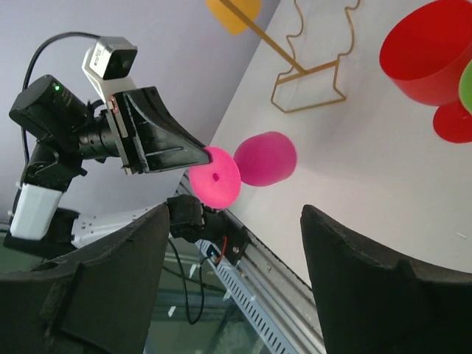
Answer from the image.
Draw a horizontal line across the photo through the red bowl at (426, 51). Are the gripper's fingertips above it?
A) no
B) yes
A)

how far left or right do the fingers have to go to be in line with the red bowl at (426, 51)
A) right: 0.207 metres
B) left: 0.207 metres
A)

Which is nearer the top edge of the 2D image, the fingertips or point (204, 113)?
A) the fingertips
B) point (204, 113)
B)

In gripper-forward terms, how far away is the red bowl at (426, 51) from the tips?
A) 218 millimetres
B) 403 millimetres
A)

